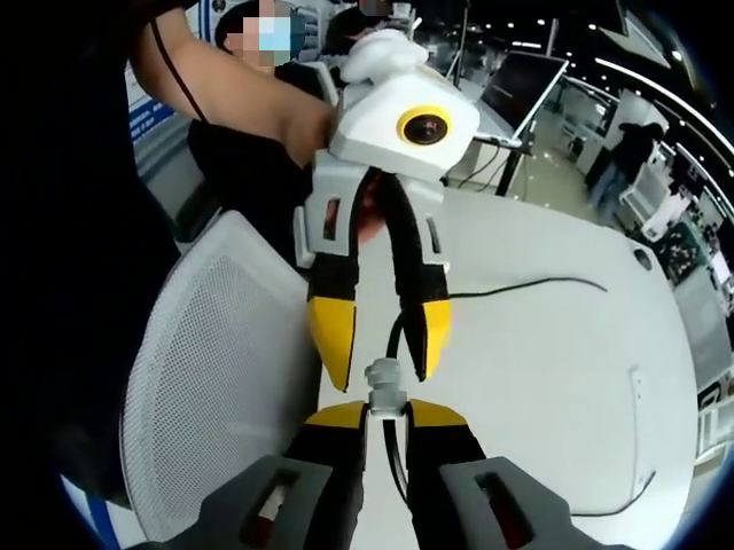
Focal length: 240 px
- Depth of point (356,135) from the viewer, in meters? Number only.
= 0.105
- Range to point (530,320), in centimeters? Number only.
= 32.6
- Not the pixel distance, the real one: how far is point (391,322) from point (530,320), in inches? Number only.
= 8.7
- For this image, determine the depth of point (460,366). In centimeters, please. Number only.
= 28.8
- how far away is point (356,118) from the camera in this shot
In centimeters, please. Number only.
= 9.5
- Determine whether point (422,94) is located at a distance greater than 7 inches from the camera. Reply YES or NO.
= NO.
